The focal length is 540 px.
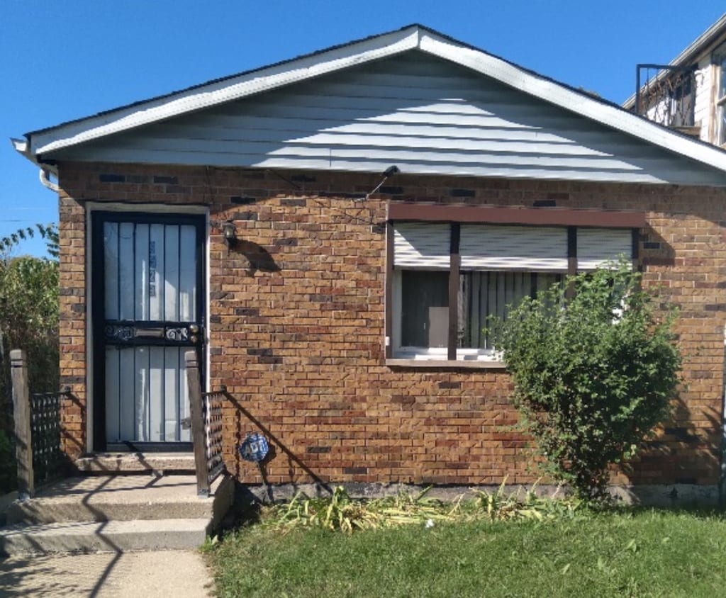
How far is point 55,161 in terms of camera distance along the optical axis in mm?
4934

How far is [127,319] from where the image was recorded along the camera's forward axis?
523cm

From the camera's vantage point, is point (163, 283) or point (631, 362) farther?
point (163, 283)

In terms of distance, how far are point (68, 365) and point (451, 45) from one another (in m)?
4.60

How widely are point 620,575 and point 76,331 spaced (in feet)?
15.7

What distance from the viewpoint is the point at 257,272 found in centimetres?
508

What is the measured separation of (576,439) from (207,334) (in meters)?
3.45

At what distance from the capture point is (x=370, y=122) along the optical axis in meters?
5.12

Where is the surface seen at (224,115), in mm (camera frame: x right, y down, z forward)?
(-1290, -1713, 5031)

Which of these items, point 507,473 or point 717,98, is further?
point 717,98

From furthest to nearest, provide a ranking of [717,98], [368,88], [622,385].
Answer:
[717,98] > [368,88] > [622,385]

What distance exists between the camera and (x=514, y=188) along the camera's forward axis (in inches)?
209

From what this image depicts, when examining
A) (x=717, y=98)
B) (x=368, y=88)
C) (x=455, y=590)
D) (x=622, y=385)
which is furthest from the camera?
(x=717, y=98)

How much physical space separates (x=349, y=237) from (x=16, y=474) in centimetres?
381

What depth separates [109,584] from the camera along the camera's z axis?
3580 mm

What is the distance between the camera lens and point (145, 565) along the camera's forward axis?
388 centimetres

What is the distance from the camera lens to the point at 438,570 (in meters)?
3.67

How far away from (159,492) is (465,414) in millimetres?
2834

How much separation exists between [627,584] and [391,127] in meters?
4.10

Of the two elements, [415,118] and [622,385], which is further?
[415,118]

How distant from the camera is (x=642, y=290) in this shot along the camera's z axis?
209 inches

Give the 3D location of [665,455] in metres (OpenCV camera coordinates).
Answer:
(3.02, 1.57, 5.40)

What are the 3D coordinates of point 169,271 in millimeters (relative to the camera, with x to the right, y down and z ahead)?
(-1890, -273, 5270)
